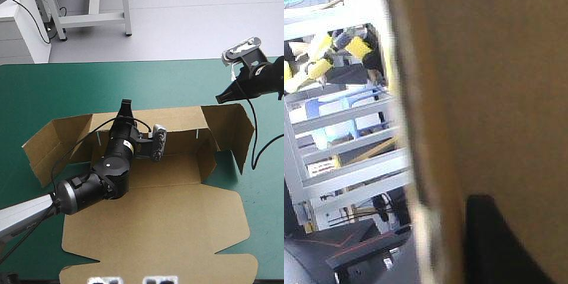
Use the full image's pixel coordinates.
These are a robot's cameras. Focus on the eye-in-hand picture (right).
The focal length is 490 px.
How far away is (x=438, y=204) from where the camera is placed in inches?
4.33

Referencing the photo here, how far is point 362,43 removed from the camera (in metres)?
3.442

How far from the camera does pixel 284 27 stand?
5.397 ft

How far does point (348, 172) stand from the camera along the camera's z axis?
1861mm

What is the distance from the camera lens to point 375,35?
3400mm

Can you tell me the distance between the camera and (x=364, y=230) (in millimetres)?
1684

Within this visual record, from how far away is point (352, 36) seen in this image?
3397 millimetres

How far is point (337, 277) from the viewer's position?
4.595 feet

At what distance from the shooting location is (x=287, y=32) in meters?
1.651
